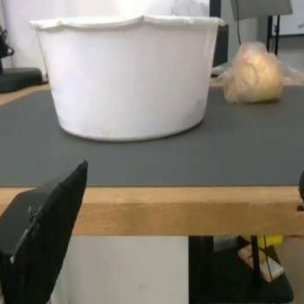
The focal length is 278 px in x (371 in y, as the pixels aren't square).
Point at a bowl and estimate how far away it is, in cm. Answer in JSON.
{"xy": [126, 76], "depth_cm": 27.2}
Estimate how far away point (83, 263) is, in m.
1.056
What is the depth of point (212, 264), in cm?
126.4
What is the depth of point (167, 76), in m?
0.282
